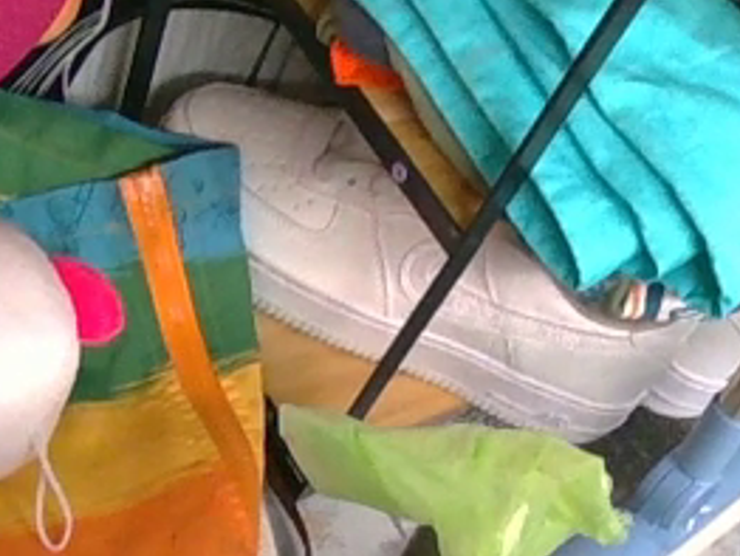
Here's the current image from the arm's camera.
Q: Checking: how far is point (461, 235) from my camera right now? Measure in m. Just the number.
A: 0.392
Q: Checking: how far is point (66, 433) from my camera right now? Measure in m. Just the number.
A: 0.479
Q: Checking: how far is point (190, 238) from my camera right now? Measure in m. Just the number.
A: 0.528
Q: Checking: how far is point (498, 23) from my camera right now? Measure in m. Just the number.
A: 0.393
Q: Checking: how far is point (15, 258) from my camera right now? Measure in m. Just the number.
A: 0.442
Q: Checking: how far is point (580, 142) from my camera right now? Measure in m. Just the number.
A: 0.384
